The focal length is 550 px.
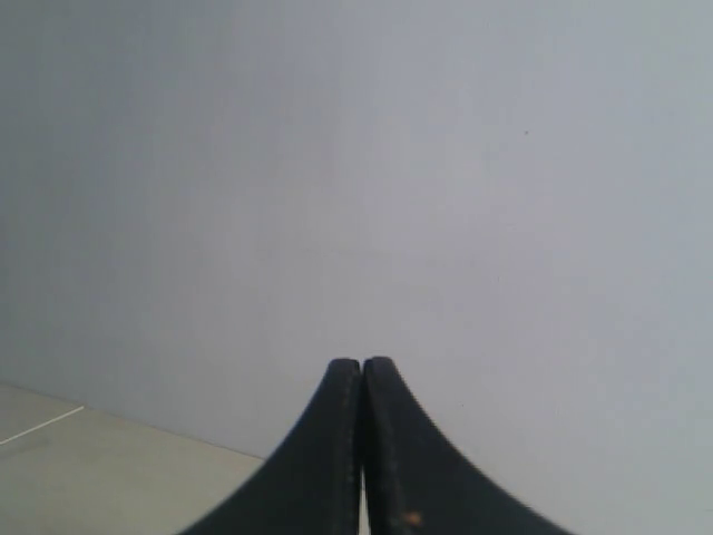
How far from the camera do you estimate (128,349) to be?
40.05 inches

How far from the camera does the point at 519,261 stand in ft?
2.274

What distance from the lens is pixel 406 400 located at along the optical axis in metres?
0.095

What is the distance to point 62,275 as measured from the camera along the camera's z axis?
1058mm

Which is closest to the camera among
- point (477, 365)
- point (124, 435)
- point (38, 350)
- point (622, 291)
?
point (622, 291)

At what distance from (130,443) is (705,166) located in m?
0.945

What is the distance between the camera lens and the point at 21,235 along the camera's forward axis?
108.5cm

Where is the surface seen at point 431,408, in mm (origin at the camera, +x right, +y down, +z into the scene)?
(108, 226, 775)

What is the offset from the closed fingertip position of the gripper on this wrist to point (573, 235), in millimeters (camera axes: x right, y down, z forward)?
(260, -48, 543)

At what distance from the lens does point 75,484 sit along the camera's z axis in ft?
2.731

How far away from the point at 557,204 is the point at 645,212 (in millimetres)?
94

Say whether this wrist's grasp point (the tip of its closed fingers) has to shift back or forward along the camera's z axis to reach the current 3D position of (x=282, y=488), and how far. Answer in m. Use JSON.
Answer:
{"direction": "back", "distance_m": 0.050}

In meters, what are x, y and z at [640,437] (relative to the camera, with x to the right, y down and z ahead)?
(0.342, 0.228, 0.665)

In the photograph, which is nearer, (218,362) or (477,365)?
(477,365)

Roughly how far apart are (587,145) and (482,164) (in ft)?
0.398

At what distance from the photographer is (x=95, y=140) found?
96.7cm

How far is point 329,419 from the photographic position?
0.090 metres

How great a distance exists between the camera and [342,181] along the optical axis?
78.1 centimetres

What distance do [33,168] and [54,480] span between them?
0.560 meters

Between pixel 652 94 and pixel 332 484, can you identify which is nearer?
pixel 332 484

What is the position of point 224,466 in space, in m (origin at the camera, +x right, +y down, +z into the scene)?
(-0.209, 0.351, 0.888)

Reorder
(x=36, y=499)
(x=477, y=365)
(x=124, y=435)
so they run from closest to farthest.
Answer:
(x=477, y=365) < (x=36, y=499) < (x=124, y=435)

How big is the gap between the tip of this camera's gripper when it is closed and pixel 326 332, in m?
0.720

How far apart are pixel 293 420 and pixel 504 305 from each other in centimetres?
39.3

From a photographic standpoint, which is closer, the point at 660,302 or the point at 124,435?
the point at 660,302

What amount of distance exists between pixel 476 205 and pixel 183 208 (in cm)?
48.6

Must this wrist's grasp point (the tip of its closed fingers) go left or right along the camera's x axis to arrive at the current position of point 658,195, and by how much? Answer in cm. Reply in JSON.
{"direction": "right", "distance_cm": 33.8}
